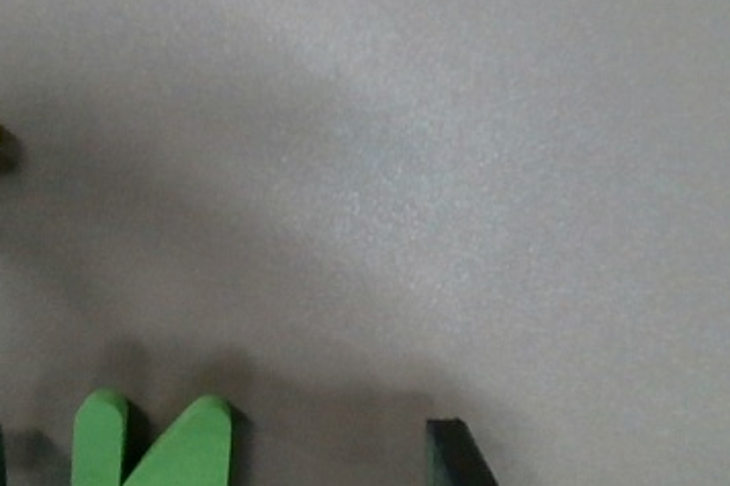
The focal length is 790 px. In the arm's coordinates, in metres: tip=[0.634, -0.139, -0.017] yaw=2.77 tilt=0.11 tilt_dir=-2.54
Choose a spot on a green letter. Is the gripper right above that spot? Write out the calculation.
Green letter: at (189, 458)
Where the gripper would land: (216, 442)
Offset right in the image ≈ -0.005 m
Offset up in the image ≈ 0.004 m
Image right, in the arm's axes = (cos(yaw), sin(yaw)) = (cos(2.77), sin(2.77)) = (-0.932, 0.363)
Image up, in the arm's axes = (-sin(yaw), cos(yaw)) = (-0.363, -0.932)
Move = offset right × image right + offset up × image up = -0.005 × (-0.932, 0.363) + 0.004 × (-0.363, -0.932) = (0.003, -0.006) m
Target = tip + move = (0.634, -0.139) + (0.003, -0.006) = (0.637, -0.145) m
Length of the move = √(0.003² + (-0.006)²) = 0.007 m
Lined up (within 0.02 m)? 0.007 < 0.02, so yes
